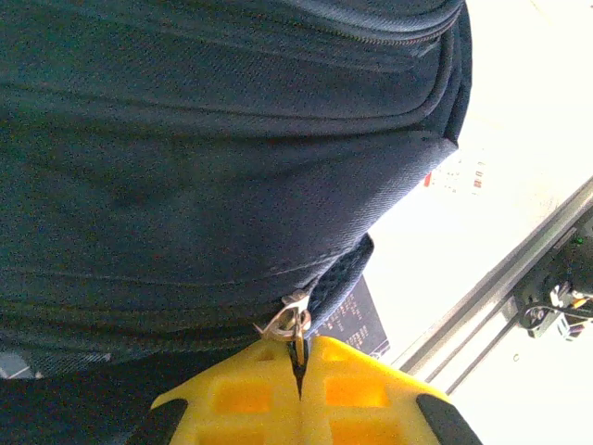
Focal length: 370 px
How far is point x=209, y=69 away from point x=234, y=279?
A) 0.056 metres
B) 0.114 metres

A

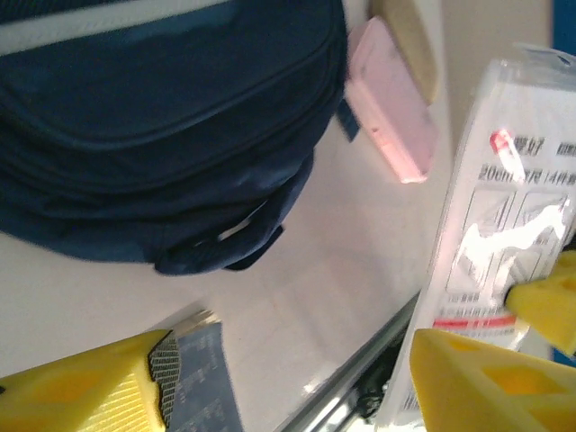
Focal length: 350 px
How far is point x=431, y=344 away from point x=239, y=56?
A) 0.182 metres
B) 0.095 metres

A

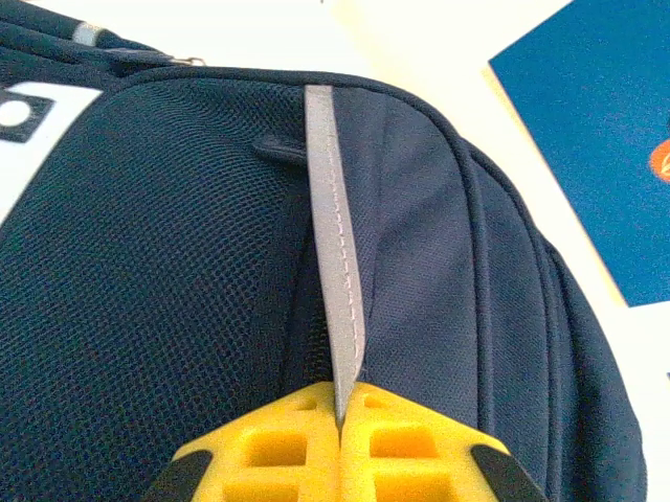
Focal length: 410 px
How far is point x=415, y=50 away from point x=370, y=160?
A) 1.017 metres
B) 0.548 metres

B

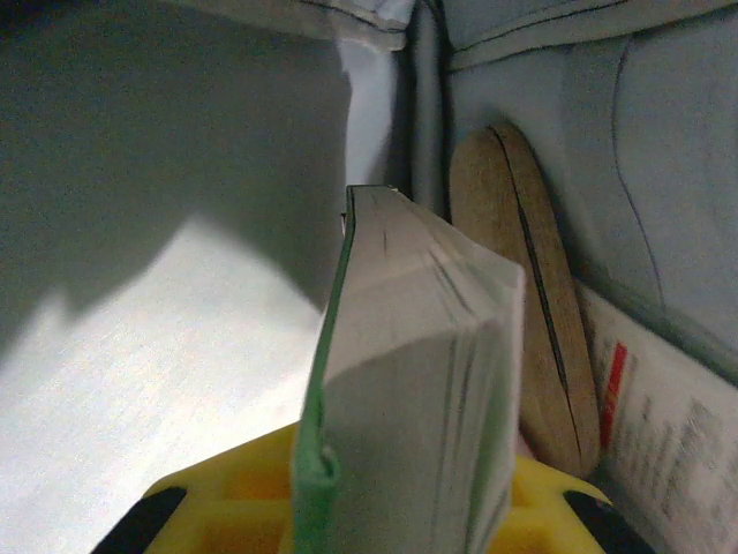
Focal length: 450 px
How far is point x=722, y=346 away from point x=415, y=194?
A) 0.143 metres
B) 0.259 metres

A

